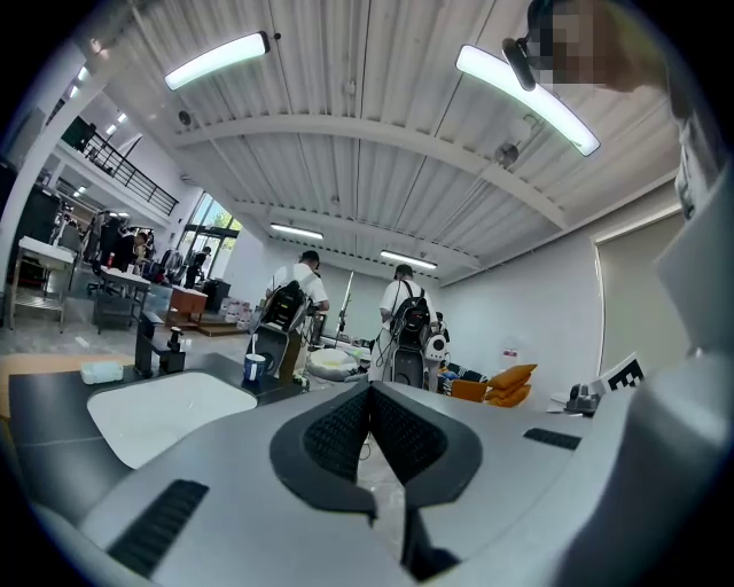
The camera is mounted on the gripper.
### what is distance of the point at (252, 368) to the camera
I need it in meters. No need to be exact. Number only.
0.5

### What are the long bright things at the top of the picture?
Ceiling lights.

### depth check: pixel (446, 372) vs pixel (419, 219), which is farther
pixel (446, 372)

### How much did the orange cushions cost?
Can't tell from the photo.

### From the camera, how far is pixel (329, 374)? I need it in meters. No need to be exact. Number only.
2.7

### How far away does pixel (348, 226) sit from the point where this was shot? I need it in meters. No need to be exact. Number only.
3.1

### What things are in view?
Gripper jaws, people with backpacks, ceiling lights, a sink, orange cushions, tables.

